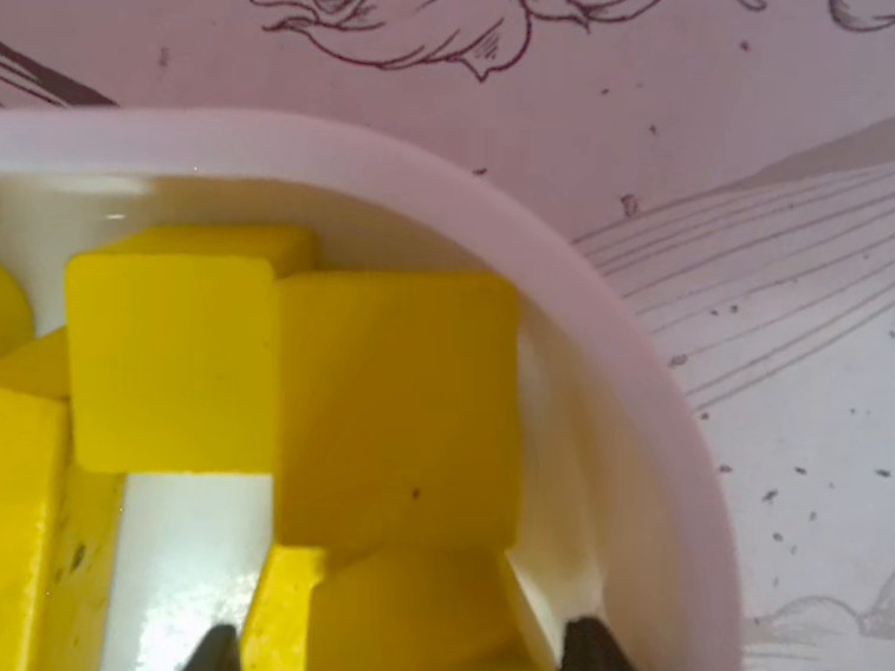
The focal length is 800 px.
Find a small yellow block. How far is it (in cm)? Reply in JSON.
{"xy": [401, 470], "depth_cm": 9.7}
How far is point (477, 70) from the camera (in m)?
0.137
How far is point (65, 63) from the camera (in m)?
0.140
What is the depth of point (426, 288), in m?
0.097
